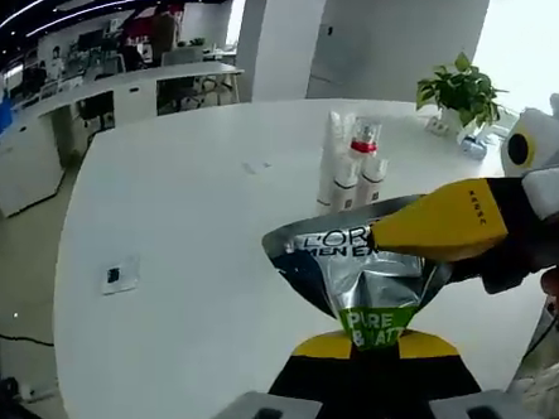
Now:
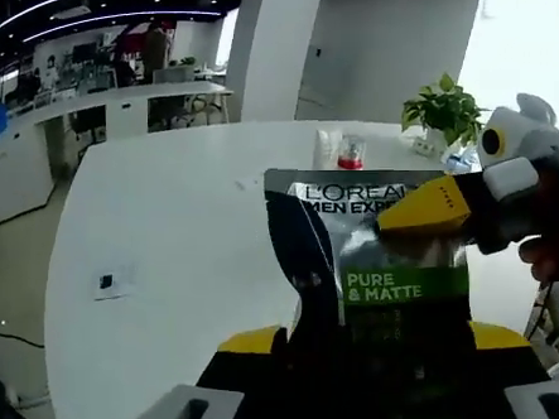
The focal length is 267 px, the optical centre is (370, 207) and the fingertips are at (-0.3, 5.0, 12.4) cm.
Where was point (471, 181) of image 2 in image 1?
[508, 190]
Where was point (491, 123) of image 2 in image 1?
[519, 126]
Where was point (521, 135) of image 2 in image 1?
[556, 145]
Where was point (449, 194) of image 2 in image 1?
[481, 205]
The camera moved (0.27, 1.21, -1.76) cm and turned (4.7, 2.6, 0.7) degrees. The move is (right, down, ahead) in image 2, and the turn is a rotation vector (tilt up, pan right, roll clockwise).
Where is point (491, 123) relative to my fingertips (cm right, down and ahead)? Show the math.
In image 1: (519, 126)
Lens distortion: too large to triangulate
Depth by eye ≈ 20.0 cm
Right of the camera ≈ 10.2 cm
Down from the camera ≈ -7.1 cm
From the fingertips = (right, down, depth) - fingertips = (10.2, -7.1, 20.0) - (-0.3, 5.0, 12.4) = (10.5, -12.1, 7.6) cm
Between the fingers? no
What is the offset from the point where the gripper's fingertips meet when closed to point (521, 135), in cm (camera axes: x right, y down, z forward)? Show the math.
In image 1: (556, 145)
Lens distortion: too large to triangulate
Depth by eye ≈ 16.9 cm
Right of the camera ≈ 11.2 cm
Down from the camera ≈ -5.3 cm
From the fingertips = (right, down, depth) - fingertips = (11.2, -5.3, 16.9) - (-0.3, 5.0, 12.4) = (11.5, -10.3, 4.5) cm
Between the fingers? no
